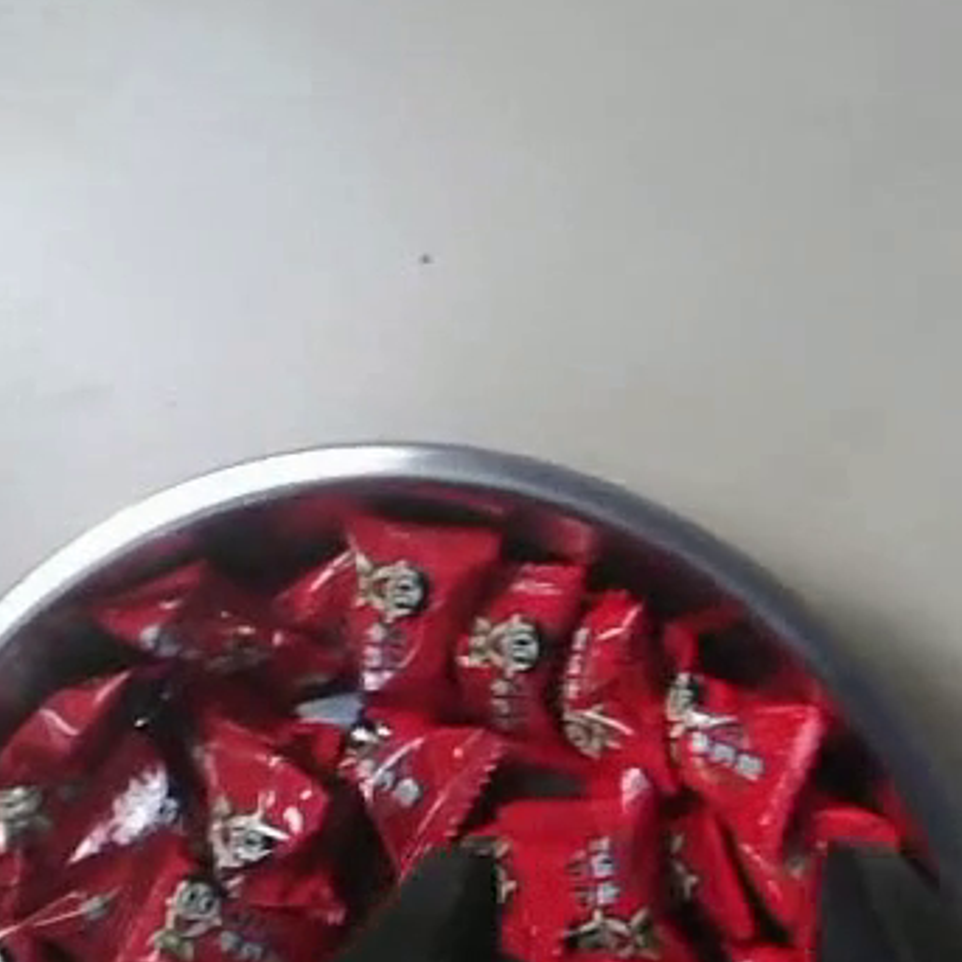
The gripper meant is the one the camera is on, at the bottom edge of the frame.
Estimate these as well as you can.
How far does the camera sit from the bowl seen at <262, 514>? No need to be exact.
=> Roughly 266 mm
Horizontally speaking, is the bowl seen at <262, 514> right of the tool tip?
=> No
